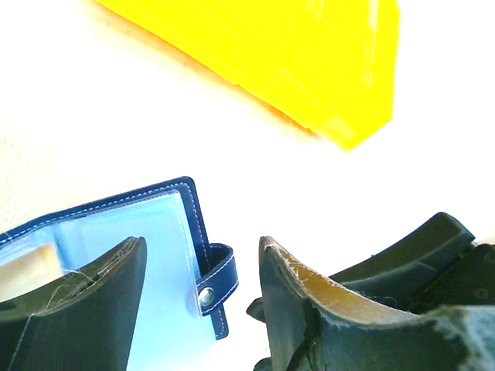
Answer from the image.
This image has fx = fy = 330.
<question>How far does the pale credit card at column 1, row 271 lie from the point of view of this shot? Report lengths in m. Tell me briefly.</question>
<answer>Approximately 0.148 meters.</answer>
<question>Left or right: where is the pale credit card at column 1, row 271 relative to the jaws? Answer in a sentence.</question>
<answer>It's left for the pale credit card at column 1, row 271.</answer>
